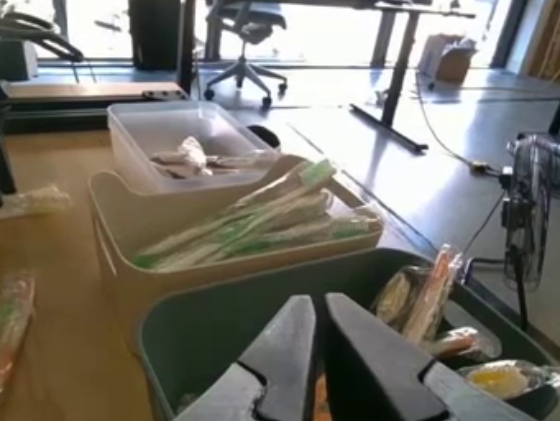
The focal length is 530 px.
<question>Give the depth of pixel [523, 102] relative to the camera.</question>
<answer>Maybe 433.6 cm.</answer>
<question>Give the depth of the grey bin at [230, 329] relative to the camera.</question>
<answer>Maybe 31.7 cm.</answer>
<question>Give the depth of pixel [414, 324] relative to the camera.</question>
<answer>Maybe 31.1 cm.</answer>
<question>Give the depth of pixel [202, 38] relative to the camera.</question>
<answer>Maybe 346.7 cm.</answer>
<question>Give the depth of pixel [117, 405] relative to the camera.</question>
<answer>Maybe 31.4 cm.</answer>
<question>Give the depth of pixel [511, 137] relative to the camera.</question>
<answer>Maybe 351.9 cm.</answer>
